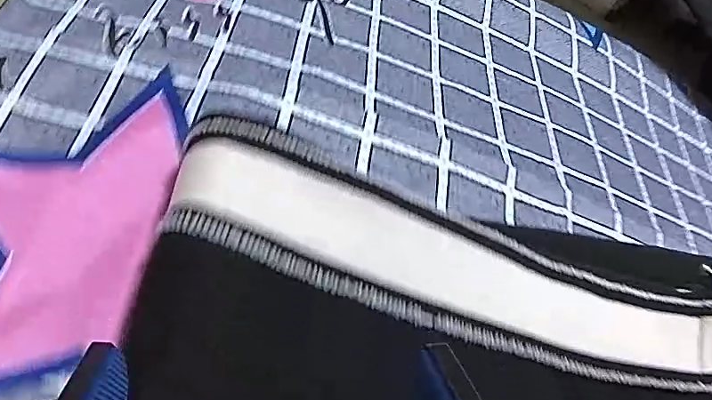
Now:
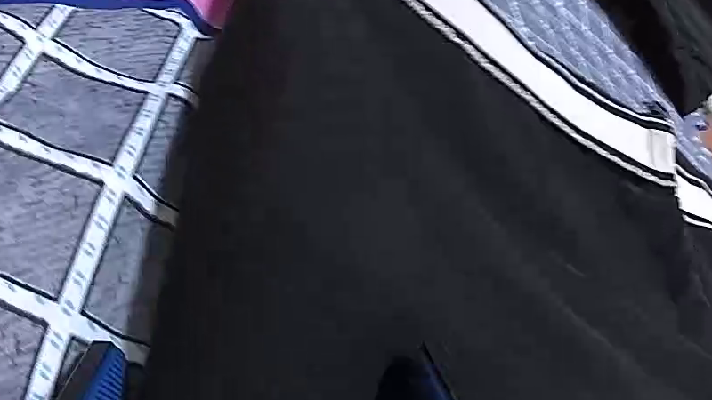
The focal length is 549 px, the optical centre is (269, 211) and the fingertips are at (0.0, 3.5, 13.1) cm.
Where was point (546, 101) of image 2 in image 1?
[557, 342]
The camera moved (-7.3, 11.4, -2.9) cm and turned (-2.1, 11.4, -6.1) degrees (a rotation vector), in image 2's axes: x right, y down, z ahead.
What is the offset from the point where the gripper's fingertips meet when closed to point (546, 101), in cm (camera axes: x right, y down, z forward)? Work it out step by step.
In image 1: (557, 342)
Lens distortion: too large to triangulate
Depth by eye ≈ 24.8 cm
Right of the camera ≈ 14.0 cm
Down from the camera ≈ -5.6 cm
From the fingertips = (right, down, depth) - fingertips = (14.0, -5.6, 24.8) - (0.0, 3.5, 13.1) = (14.0, -9.1, 11.7) cm
Between the fingers? no
